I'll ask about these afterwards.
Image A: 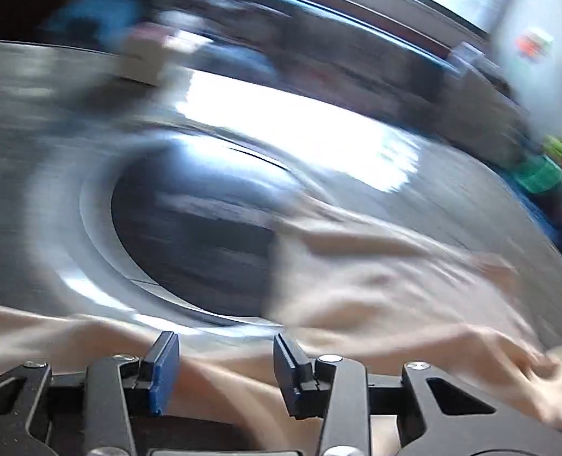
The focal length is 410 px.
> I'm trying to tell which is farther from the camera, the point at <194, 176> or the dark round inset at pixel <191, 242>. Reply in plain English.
The point at <194, 176> lies farther out.
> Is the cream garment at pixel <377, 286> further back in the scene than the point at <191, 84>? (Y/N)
N
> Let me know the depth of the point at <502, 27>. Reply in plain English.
The point at <502, 27> sits about 2.558 m away.
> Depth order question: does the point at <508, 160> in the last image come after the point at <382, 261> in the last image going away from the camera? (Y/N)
Y
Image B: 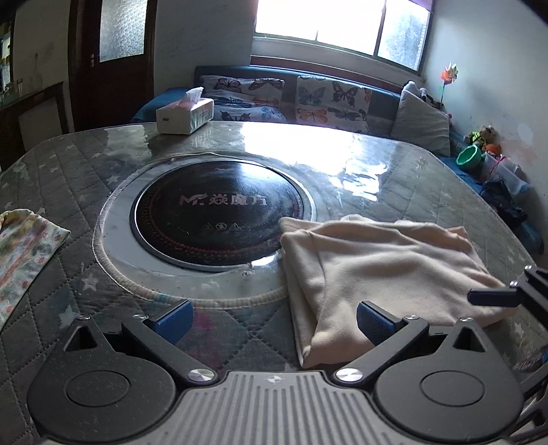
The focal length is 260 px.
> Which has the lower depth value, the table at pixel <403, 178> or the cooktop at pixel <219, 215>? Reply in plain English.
Should be the cooktop.
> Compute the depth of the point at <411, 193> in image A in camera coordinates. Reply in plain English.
Around 0.510 m.
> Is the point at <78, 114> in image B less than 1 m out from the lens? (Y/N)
N
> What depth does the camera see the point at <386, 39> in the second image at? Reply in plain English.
About 2.024 m.
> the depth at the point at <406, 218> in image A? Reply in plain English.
0.450 m, roughly.
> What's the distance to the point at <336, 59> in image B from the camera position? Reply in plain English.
Somewhere near 2.072 m.
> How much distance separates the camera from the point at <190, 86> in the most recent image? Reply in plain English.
That's 1.596 m.
